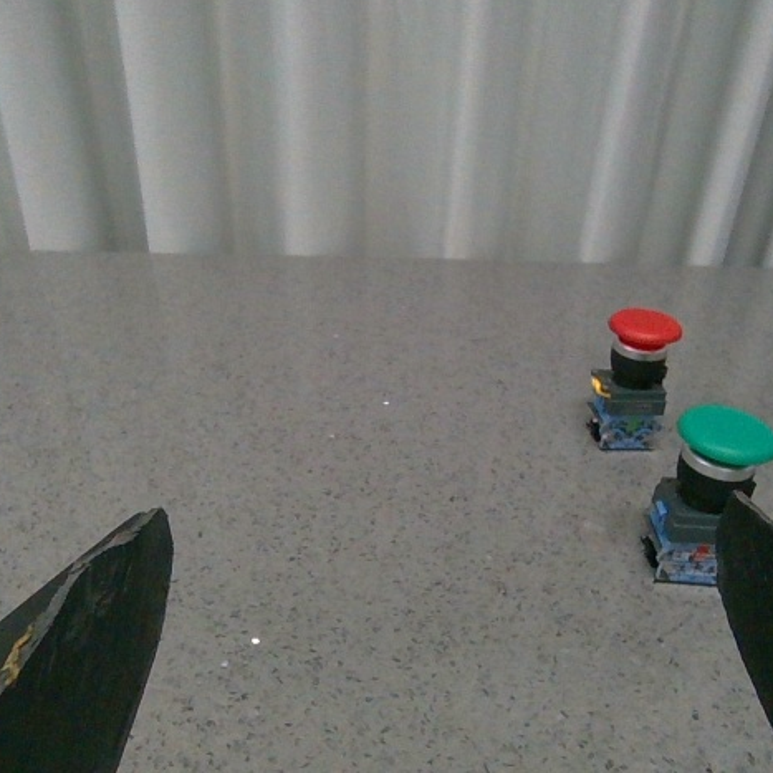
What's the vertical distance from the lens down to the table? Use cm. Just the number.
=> 21.8
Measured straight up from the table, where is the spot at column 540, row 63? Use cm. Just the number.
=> 18.1
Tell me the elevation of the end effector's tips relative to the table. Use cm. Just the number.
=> 14.9
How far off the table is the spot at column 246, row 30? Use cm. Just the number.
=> 20.4
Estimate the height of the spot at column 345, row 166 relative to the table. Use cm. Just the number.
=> 8.9
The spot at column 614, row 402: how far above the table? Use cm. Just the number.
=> 3.2
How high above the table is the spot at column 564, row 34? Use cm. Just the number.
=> 20.5
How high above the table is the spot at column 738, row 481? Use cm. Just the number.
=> 5.7
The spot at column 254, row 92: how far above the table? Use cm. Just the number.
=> 15.3
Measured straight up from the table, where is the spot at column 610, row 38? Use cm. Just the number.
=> 20.3
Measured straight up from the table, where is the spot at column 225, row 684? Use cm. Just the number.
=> 0.0
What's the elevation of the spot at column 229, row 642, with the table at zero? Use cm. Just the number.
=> 0.0
